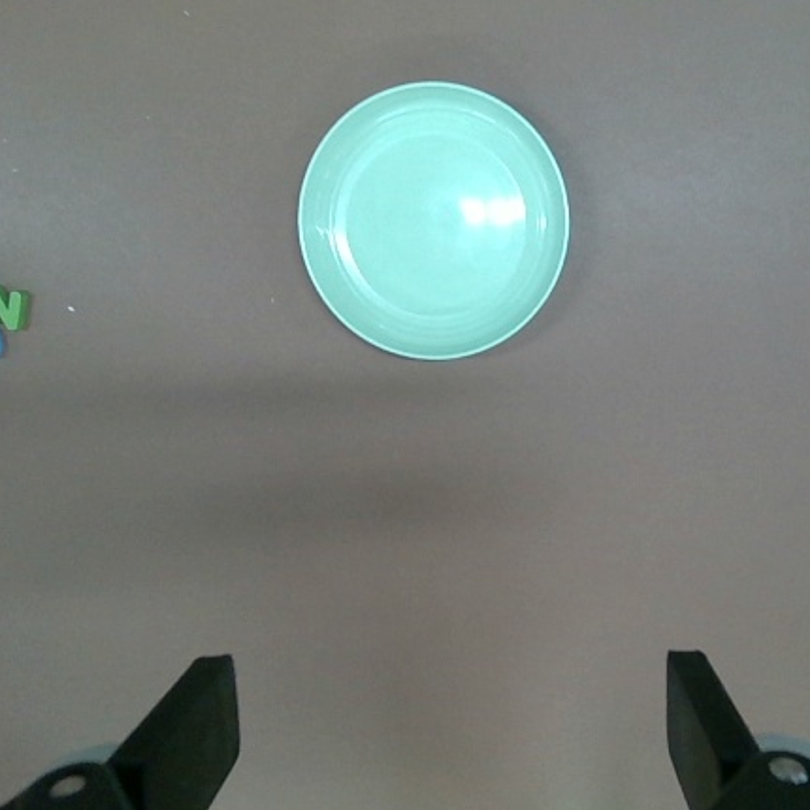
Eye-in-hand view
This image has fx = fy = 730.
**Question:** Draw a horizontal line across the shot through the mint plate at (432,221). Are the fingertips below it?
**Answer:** yes

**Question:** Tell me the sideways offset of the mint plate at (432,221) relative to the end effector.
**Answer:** 3.6 cm left

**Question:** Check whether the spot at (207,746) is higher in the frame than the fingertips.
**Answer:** no

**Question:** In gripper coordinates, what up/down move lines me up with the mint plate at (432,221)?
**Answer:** 14.9 cm up

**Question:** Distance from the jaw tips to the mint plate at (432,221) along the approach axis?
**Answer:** 40.8 cm

